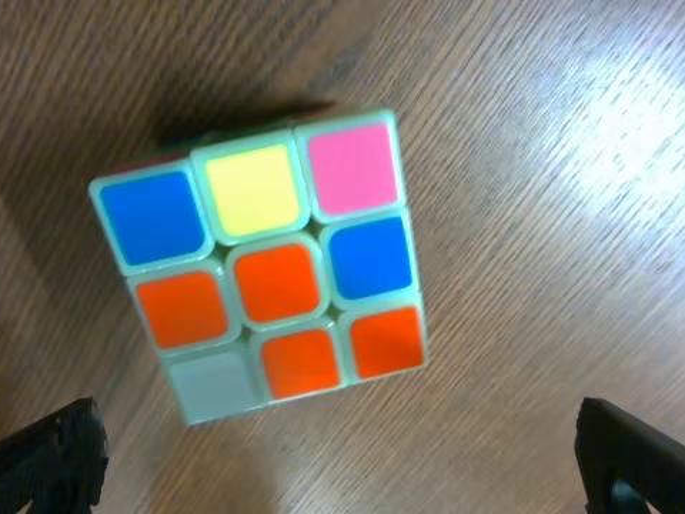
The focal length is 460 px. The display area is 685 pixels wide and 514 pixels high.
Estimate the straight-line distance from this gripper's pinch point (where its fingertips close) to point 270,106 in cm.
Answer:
8.9

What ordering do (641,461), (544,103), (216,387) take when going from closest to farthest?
(641,461) < (216,387) < (544,103)

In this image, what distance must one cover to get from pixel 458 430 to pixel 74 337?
5.71 inches

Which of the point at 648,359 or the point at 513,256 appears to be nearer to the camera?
the point at 513,256

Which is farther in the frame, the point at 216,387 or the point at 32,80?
the point at 32,80

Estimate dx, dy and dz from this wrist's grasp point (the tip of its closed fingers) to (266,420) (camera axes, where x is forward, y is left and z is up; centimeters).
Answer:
(7.5, 2.5, -2.6)

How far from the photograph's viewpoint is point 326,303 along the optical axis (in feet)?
0.306

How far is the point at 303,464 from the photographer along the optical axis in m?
0.179

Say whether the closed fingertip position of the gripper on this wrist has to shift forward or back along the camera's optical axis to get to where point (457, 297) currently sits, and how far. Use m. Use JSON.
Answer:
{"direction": "forward", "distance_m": 0.069}

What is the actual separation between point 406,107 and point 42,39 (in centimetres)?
10.1

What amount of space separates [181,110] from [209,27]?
23 mm

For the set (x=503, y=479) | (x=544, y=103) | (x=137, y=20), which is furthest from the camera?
(x=503, y=479)

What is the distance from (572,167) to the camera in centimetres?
15.4

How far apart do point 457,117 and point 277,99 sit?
0.180 feet

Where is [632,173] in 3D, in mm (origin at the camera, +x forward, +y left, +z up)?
(159, -98, 28)

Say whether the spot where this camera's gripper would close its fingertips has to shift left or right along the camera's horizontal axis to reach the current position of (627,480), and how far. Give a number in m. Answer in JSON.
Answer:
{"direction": "right", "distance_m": 0.052}

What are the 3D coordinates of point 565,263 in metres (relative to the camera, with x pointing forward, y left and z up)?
(0.166, -0.079, -0.002)

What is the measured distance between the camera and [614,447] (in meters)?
0.083

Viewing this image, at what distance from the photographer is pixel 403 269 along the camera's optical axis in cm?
9.4

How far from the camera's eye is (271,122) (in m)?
0.135

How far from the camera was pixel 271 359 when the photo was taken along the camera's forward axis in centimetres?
9.6

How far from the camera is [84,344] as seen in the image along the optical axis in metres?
0.149

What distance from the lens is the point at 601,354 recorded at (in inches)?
7.20

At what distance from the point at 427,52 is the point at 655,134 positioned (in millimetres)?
84

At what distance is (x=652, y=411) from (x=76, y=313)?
0.227 metres

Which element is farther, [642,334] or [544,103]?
[642,334]

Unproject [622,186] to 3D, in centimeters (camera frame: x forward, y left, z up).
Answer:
(15.9, -9.5, 2.4)
